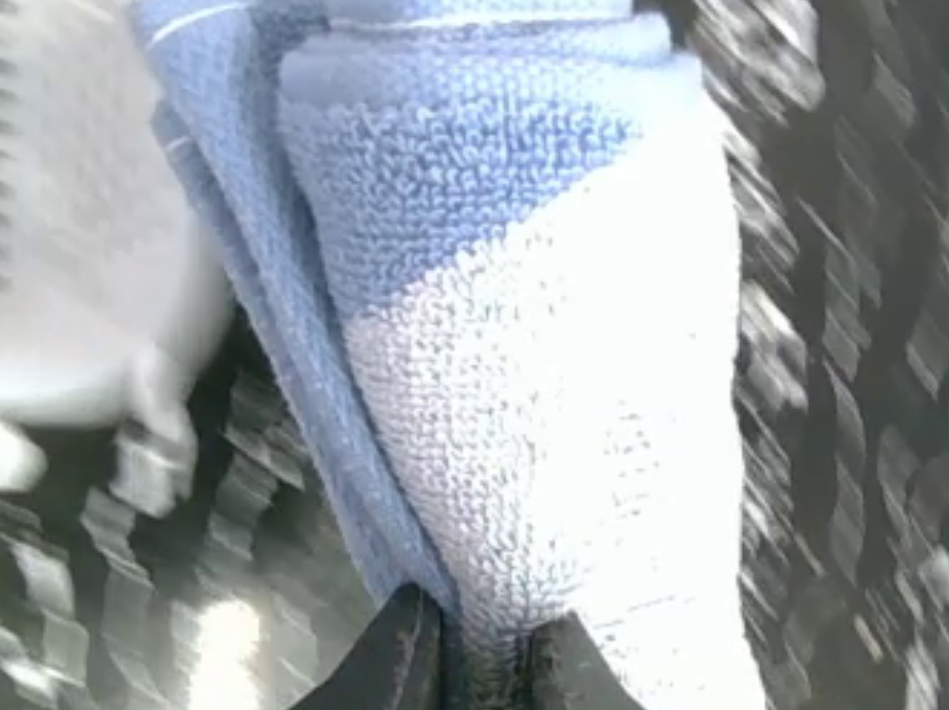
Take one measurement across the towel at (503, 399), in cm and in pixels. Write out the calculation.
Physical span ≈ 5.3 cm
Endpoints: (324, 472), (737, 306)
Span in the image = √((737 − 324)² + (472 − 306)²) = 445 px
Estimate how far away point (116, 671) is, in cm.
35.5
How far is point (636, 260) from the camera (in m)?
0.12
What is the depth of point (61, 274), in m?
0.35
